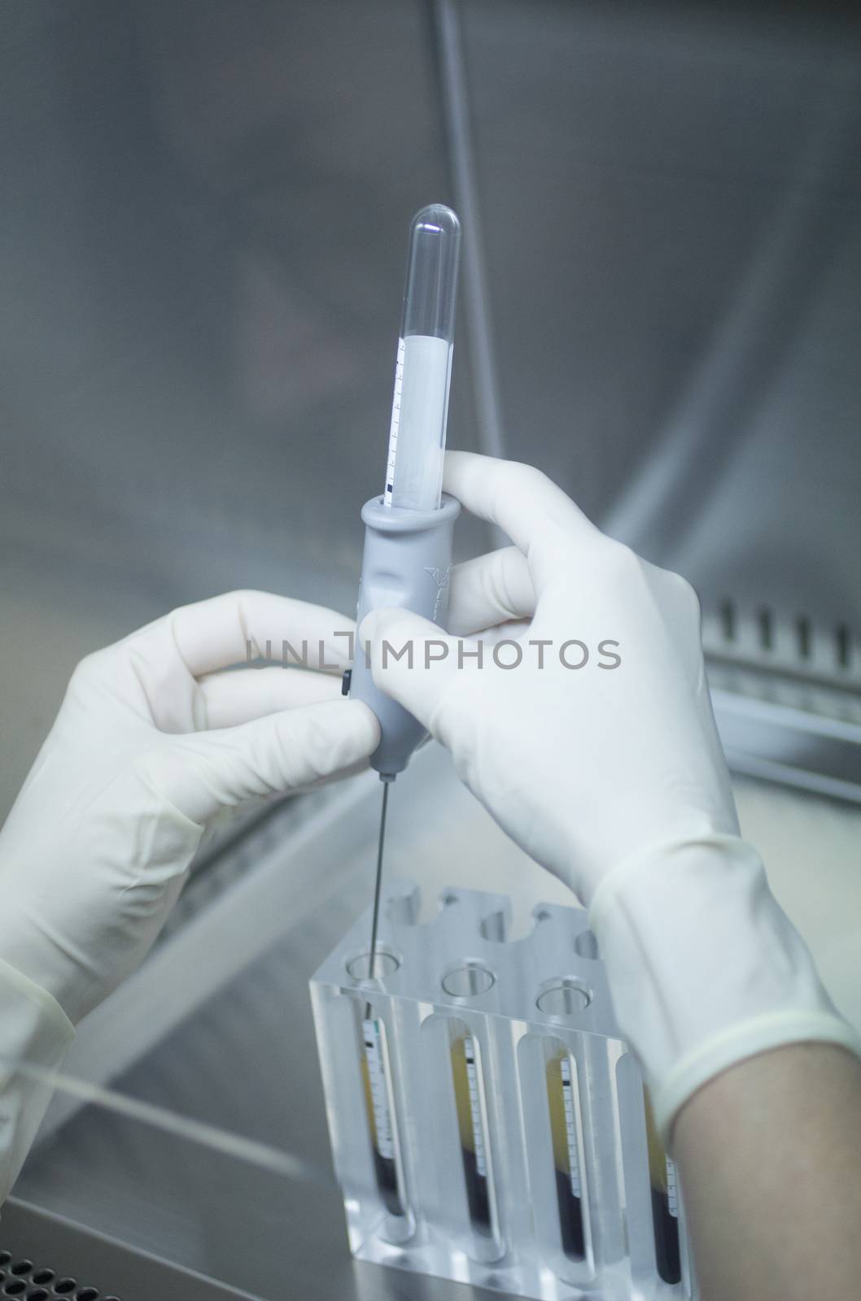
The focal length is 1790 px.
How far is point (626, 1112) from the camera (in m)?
0.480
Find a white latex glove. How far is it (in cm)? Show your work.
Position in the image: (611, 776)
Edges: (450, 453), (746, 1051)
Span in the image = sqrt((746 - 450)**2 + (1051 - 453)**2) = 667 px
Real span ~ 17.5 cm
Distance = focal length * real span / span in the image = 1790 * 17.5 / 667 = 47.0 cm
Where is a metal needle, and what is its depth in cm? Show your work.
Position in the image: (378, 882)
Edges: (370, 979), (386, 781)
Span in the image = sqrt((386 - 370)**2 + (979 - 781)**2) = 199 px
Real span ~ 5.7 cm
Distance = focal length * real span / span in the image = 1790 * 5.7 / 199 = 51.3 cm
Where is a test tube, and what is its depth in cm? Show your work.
Position in the image: (425, 362)
Edges: (409, 507), (438, 203)
Span in the image = sqrt((438 - 409)**2 + (507 - 203)**2) = 305 px
Real span ~ 8.8 cm
Distance = focal length * real span / span in the image = 1790 * 8.8 / 305 = 51.6 cm
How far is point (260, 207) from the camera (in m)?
0.616
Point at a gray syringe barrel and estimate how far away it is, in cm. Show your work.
Position in the image: (405, 587)
Edges: (384, 777), (410, 511)
Span in the image = sqrt((410 - 384)**2 + (777 - 511)**2) = 267 px
Real span ~ 7.6 cm
Distance = focal length * real span / span in the image = 1790 * 7.6 / 267 = 51.0 cm
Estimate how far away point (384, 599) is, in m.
0.507
